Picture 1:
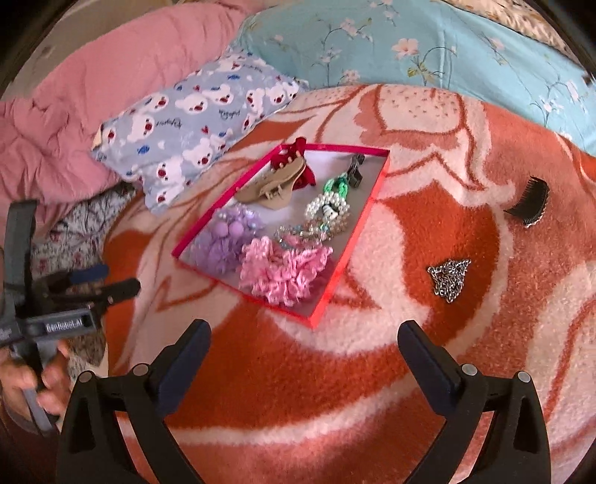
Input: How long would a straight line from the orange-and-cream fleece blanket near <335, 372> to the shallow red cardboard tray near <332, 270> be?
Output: 9.3 centimetres
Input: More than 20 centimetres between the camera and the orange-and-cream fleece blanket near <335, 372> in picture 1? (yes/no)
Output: No
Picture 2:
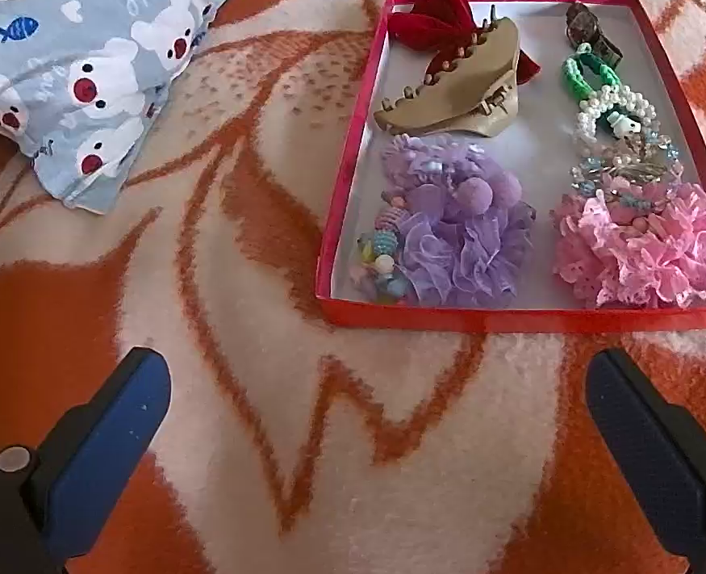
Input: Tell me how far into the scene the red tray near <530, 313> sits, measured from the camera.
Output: 20.8 centimetres
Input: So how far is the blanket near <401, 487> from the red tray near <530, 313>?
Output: 9.2 centimetres
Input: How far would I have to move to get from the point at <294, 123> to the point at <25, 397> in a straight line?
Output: 26.8 centimetres
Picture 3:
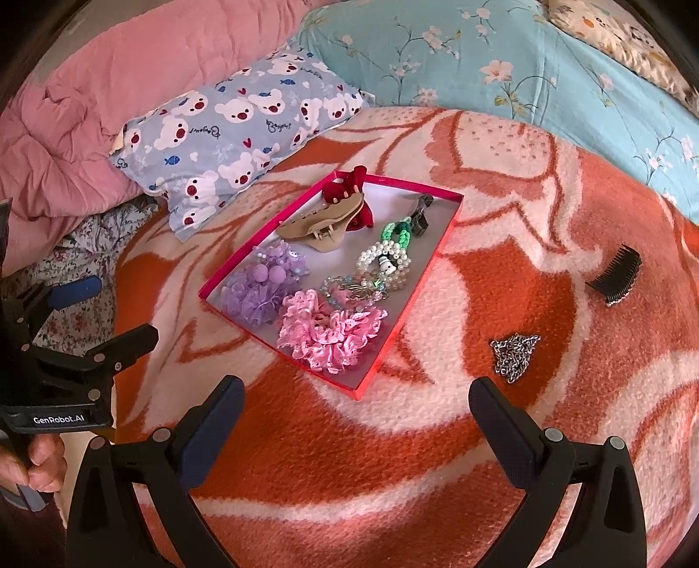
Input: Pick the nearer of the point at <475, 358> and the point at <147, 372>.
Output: The point at <475, 358>
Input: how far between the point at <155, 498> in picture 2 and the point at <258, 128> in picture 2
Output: 25.1 centimetres
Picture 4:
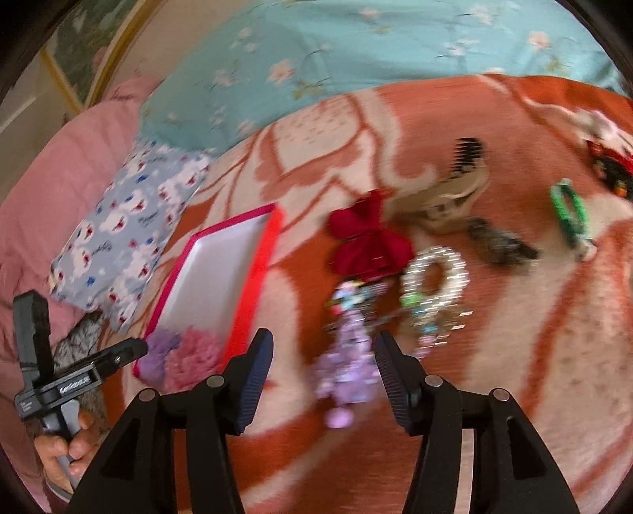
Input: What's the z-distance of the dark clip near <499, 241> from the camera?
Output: 16.1 centimetres
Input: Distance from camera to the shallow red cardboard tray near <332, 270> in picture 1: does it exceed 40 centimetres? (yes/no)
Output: No
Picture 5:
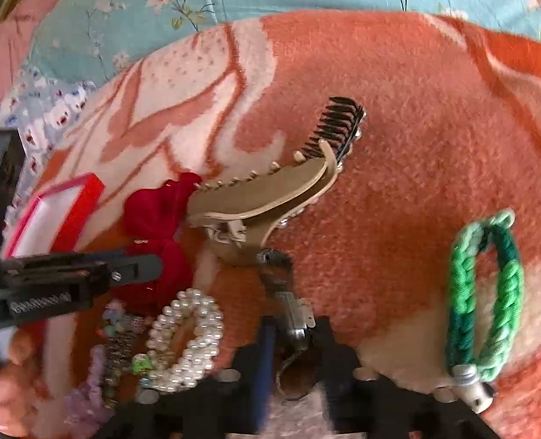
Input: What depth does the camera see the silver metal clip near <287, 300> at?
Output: 11.4 centimetres
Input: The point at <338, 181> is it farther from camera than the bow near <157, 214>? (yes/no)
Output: No
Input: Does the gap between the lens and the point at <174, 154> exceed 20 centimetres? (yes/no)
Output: Yes
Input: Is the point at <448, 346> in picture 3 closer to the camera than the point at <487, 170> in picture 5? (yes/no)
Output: No
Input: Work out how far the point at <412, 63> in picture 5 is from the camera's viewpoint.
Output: 21.3 centimetres
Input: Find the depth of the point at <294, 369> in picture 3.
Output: 23.1 centimetres
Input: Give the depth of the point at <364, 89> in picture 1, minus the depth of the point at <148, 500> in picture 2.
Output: 19.2 centimetres
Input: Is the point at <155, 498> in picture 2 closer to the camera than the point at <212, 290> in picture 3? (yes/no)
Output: Yes
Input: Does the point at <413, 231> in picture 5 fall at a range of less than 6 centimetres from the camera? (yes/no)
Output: No
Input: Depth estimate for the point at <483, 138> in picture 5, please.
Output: 13.5 centimetres
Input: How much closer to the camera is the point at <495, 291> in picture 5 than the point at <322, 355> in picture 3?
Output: 11.9 centimetres
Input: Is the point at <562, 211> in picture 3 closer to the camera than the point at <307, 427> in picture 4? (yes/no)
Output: No
